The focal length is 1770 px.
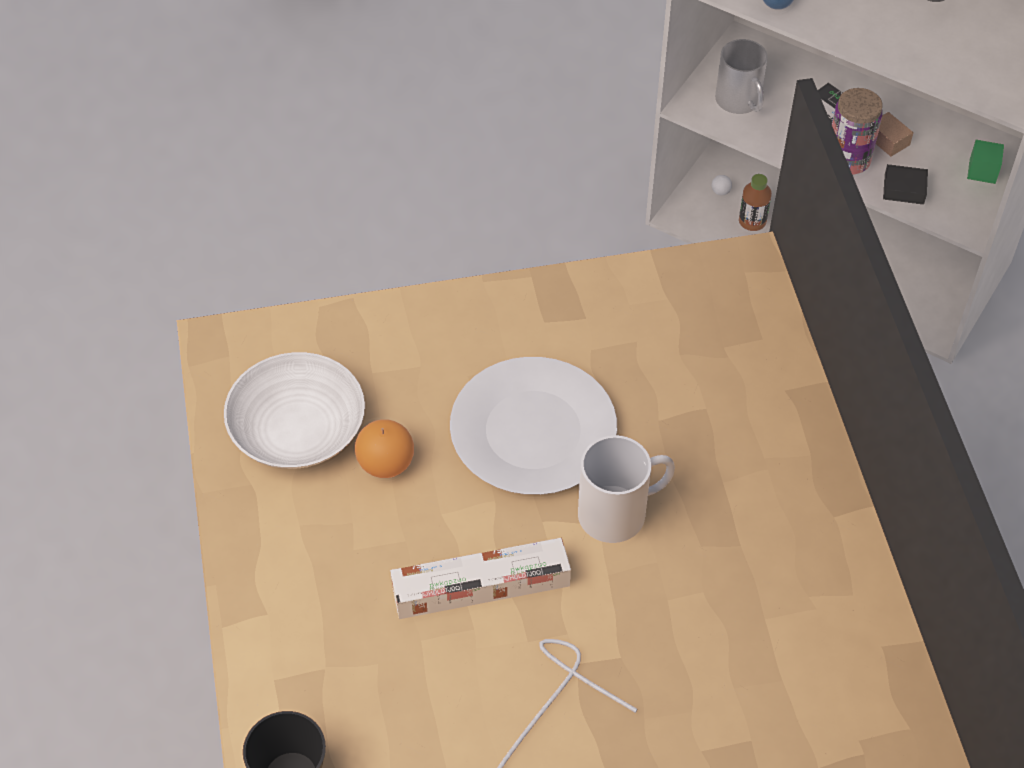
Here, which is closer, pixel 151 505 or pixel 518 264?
pixel 151 505

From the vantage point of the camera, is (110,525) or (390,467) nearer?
(390,467)

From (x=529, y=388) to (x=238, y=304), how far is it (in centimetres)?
121.3

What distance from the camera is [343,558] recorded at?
2.083m

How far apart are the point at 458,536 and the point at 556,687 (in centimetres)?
22.7

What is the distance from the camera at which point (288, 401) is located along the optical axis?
2.209m

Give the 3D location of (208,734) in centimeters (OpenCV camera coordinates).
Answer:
(-47.8, 55.3, 279.4)

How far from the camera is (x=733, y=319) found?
7.520 ft

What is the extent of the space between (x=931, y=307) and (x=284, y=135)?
131.2 cm

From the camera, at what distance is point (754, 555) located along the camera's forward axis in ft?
6.844

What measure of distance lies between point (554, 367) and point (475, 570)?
12.70 inches

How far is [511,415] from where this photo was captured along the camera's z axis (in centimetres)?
219.8

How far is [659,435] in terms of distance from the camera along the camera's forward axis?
7.171 feet

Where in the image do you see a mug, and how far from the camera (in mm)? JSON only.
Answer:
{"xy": [617, 474], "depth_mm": 2116}

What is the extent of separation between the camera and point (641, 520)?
6.855 feet

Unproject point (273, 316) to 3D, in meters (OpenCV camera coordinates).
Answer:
(-0.309, -0.087, 2.294)

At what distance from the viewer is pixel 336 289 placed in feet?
10.897

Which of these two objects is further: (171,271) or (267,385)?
(171,271)
